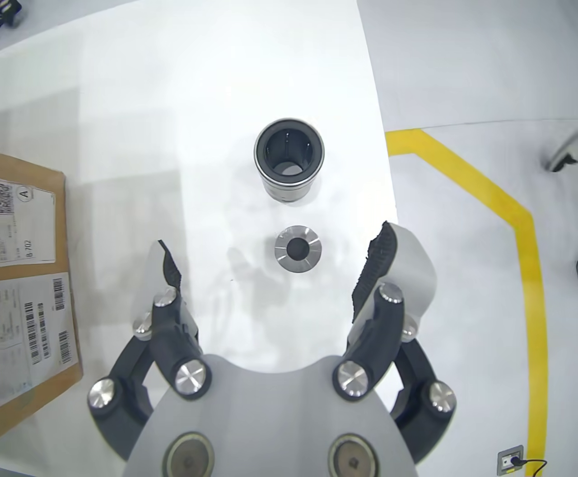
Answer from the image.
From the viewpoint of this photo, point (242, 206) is 8.9 inches away.
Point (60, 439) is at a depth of 8.8 inches.
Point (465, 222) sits 30.4 inches from the camera.
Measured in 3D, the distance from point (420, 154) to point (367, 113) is 29.8 inches.
